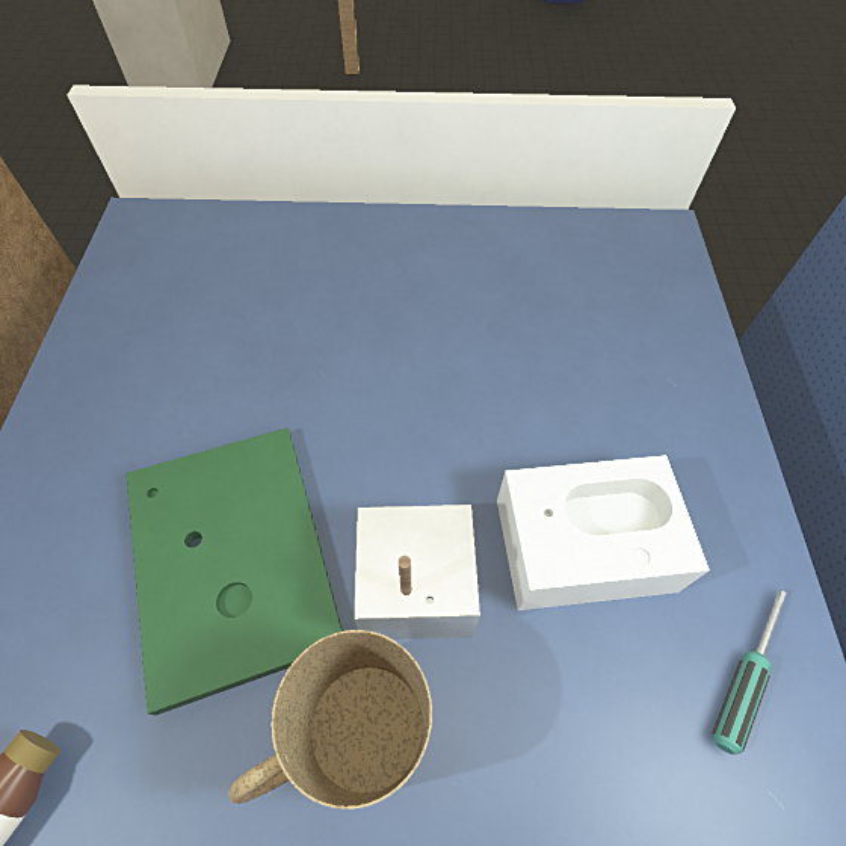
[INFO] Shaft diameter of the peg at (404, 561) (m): 0.008 m
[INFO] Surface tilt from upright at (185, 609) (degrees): 90°
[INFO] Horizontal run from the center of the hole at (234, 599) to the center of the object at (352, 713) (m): 0.137 m
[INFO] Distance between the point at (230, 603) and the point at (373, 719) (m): 0.141 m
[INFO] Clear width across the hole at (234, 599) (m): 0.028 m
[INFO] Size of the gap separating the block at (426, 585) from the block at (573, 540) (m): 0.033 m
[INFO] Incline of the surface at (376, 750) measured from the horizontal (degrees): 0°
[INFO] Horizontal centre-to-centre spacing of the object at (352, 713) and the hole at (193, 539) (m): 0.200 m
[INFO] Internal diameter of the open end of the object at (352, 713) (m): 0.086 m
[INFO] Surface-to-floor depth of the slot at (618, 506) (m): 0.027 m
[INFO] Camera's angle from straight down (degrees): 32°
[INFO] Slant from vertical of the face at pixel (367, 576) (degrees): 90°
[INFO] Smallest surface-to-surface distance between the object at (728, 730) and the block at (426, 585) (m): 0.178 m
